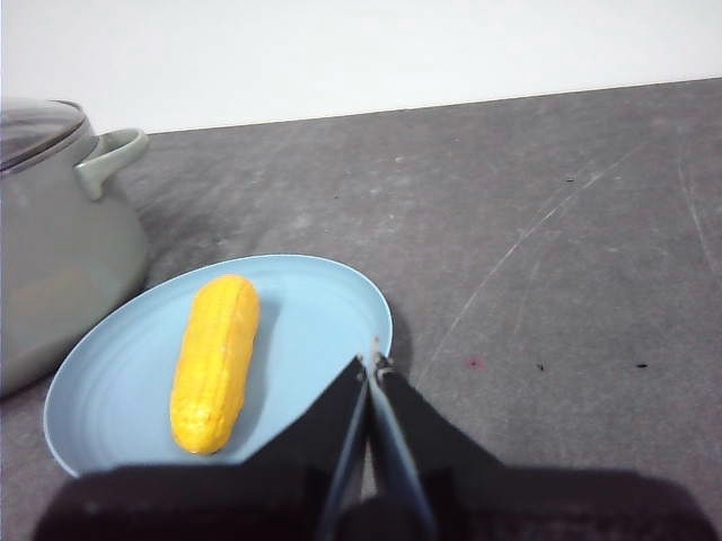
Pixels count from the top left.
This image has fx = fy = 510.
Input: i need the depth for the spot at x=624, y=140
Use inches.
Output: Around 21.2 in
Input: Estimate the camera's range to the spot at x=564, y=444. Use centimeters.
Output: Around 24.6 cm
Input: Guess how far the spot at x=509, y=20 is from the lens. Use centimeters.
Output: Around 66.1 cm
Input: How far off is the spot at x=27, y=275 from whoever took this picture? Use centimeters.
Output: Around 29.7 cm
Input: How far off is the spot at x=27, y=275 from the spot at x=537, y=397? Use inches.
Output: Around 11.7 in
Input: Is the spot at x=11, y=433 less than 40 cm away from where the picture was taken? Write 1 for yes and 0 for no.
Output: 1
